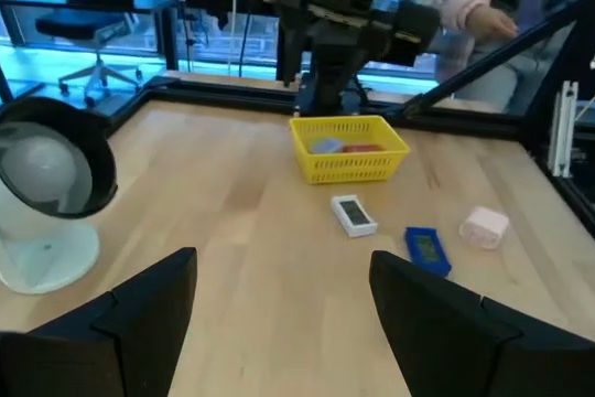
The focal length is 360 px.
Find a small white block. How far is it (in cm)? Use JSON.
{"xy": [482, 231], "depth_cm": 42.1}
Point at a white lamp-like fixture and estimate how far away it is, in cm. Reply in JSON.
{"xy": [31, 181], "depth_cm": 29.4}
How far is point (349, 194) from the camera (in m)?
0.51
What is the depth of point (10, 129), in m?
0.29
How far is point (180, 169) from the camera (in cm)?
54.6
